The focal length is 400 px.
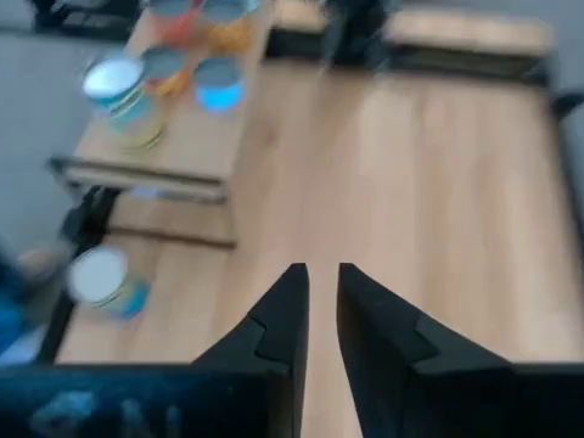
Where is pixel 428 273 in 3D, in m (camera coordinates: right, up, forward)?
(0.200, -0.079, 0.581)

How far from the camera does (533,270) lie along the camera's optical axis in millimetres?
587

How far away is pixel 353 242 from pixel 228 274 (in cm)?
19.3

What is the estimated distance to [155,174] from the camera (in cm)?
43.4

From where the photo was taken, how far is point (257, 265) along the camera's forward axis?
57.9cm

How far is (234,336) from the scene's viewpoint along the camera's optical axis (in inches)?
2.49

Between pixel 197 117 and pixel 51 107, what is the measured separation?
165.3 centimetres

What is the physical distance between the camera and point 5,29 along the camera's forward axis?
2.021 meters

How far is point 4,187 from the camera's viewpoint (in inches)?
61.80

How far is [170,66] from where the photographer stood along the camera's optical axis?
51.2cm

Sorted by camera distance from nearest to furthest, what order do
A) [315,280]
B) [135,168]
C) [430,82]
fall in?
[135,168] < [315,280] < [430,82]

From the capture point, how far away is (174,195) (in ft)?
1.519

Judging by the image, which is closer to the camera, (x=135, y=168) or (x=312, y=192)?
(x=135, y=168)

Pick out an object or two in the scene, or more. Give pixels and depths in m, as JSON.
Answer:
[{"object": "white-topped can", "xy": [99, 279], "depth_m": 0.461}, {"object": "shelf", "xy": [183, 139], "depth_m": 0.496}]

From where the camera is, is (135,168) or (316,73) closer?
(135,168)

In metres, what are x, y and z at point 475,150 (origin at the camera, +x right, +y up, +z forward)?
(0.318, 0.120, 0.689)

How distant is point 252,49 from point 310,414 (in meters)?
0.506

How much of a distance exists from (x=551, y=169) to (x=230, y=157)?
55.1 centimetres
